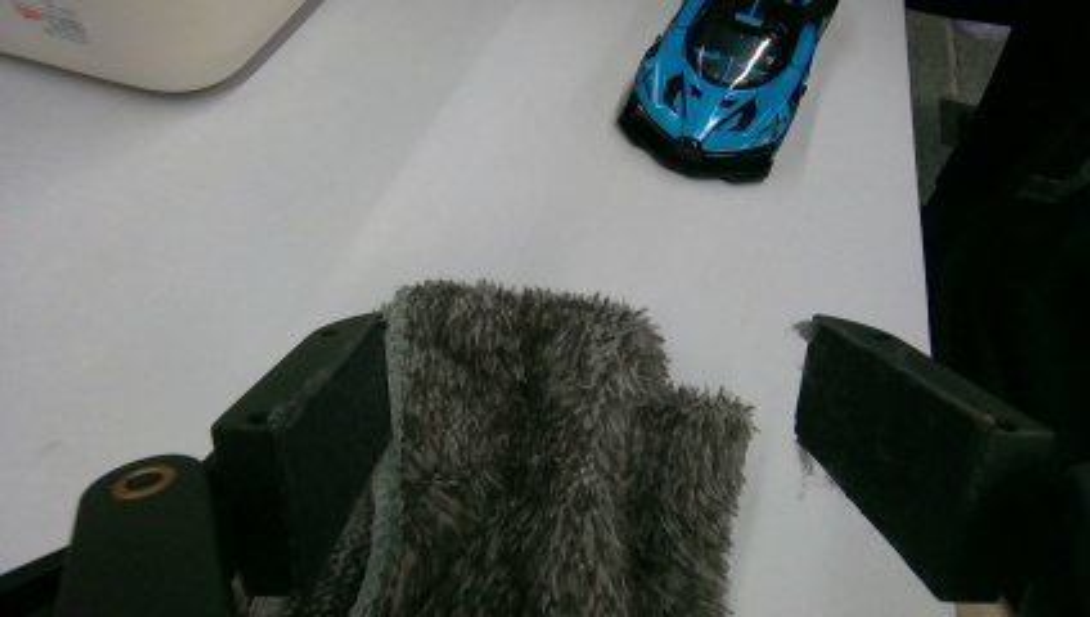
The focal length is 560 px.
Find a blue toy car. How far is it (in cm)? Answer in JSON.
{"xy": [723, 68], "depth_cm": 23.1}
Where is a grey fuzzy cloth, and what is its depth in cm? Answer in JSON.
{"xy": [551, 502], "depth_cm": 11.4}
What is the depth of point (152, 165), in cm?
21.7
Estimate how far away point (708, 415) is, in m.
0.147
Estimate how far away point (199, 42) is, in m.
0.216
